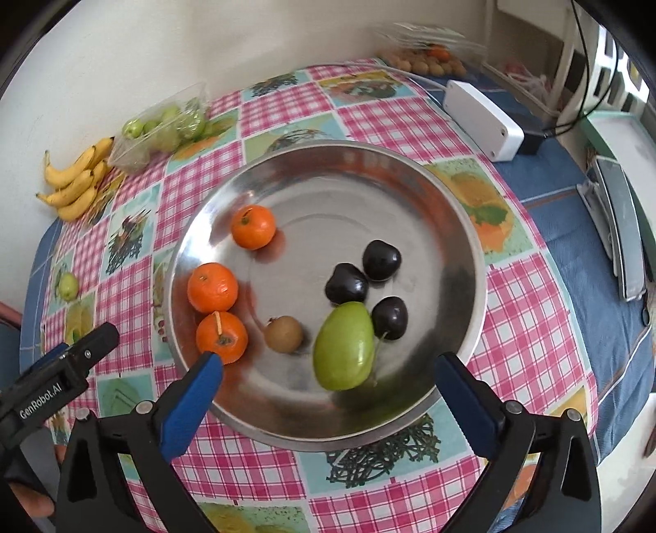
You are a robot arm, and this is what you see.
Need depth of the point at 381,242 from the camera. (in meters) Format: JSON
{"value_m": 0.17}
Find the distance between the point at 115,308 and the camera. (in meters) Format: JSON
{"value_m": 0.22}
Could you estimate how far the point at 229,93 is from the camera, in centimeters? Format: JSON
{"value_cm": 35}
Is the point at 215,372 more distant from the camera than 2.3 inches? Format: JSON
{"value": true}
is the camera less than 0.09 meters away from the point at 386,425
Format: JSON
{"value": false}
